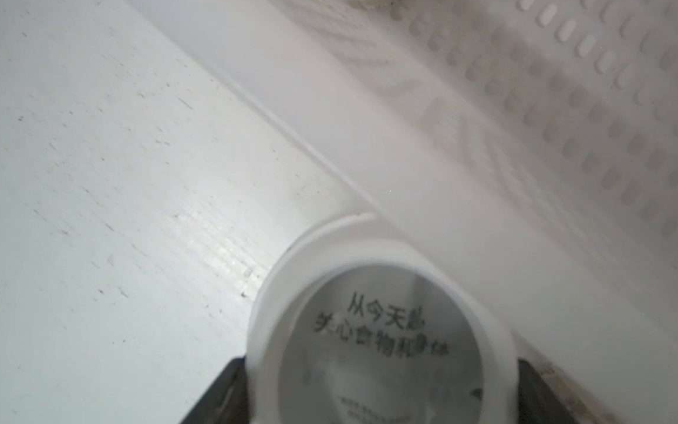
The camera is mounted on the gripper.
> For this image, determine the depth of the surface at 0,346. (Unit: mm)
The surface at 0,346 sits about 198 millimeters away.
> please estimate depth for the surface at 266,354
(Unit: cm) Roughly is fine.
I'd estimate 9 centimeters.
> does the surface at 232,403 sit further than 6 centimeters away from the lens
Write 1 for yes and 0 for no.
1
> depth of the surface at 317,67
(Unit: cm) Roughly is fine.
6 centimeters.
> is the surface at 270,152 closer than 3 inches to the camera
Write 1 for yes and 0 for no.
0
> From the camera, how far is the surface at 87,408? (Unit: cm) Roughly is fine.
It's 20 centimeters away.
